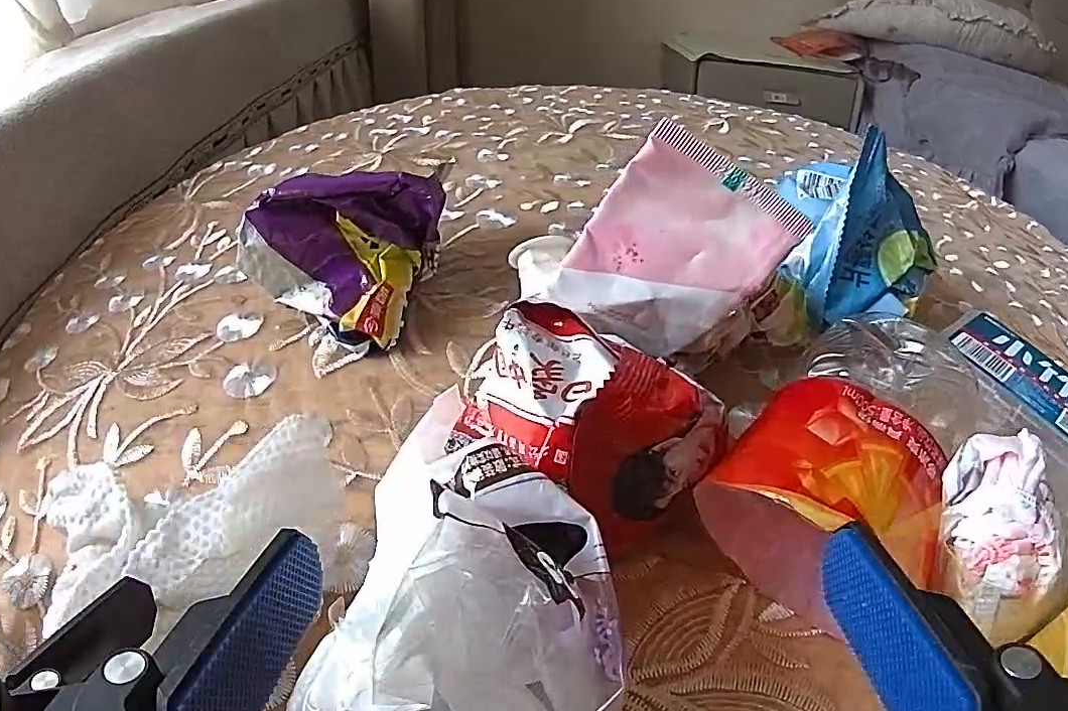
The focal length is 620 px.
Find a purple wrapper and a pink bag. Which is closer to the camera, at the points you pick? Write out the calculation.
Purple wrapper: pixel (330, 242), depth ≈ 24.6 cm
Pink bag: pixel (672, 248), depth ≈ 16.6 cm
Compare the depths: 16.6 < 24.6
Closer: pink bag
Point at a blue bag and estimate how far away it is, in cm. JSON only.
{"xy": [862, 237], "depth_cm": 23.6}
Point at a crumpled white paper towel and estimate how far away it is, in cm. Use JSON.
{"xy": [208, 521], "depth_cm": 14.0}
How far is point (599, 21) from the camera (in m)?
1.554
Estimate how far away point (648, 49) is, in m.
1.616
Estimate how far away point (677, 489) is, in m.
0.164
